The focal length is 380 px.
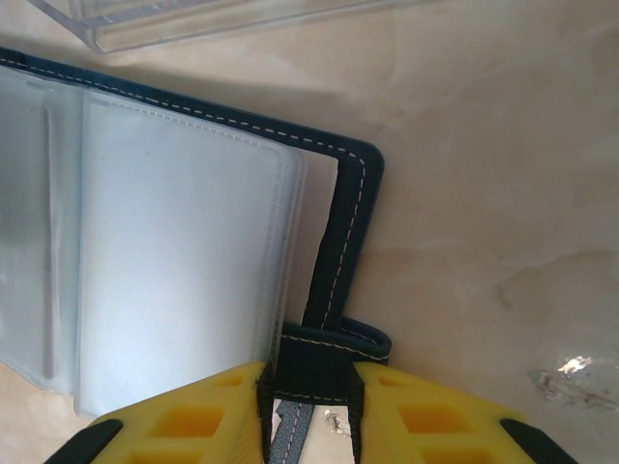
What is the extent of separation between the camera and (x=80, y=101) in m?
0.091

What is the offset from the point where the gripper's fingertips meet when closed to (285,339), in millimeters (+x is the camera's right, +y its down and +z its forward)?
(-6, -11, -2)

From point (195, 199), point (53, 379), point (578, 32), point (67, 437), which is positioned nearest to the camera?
point (578, 32)

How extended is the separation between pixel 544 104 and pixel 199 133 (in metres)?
0.069

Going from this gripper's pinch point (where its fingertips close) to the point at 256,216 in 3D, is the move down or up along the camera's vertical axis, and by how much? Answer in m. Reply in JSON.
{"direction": "up", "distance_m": 0.040}

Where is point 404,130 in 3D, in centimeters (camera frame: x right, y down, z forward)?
(2.0, -2.2, 7.9)

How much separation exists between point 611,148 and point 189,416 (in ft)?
0.302

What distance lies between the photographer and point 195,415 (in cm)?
7.1

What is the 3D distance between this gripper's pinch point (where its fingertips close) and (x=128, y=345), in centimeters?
5.1

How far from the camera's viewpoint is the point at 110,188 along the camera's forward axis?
0.305 feet

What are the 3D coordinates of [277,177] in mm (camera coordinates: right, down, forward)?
(-7, -12, 80)

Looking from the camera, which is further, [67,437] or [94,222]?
[67,437]

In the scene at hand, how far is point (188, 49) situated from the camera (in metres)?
0.091

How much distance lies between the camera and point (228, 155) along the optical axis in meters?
0.082

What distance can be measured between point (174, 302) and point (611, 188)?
96 millimetres

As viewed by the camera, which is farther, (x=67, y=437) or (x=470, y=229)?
(x=67, y=437)

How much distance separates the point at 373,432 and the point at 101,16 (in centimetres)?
11.6

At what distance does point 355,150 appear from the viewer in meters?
0.082

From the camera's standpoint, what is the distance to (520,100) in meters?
0.071

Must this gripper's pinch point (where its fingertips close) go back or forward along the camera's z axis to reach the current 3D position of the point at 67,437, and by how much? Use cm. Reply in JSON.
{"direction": "forward", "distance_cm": 4.8}

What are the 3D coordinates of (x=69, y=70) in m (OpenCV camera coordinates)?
(-0.065, -0.045, 0.101)

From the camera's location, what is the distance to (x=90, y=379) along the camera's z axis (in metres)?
0.111

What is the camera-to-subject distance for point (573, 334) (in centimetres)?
7.7

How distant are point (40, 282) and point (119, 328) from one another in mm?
29

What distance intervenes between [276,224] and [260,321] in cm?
2.3

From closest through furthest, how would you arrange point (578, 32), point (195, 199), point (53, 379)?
point (578, 32)
point (195, 199)
point (53, 379)

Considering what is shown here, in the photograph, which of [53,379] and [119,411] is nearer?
[119,411]
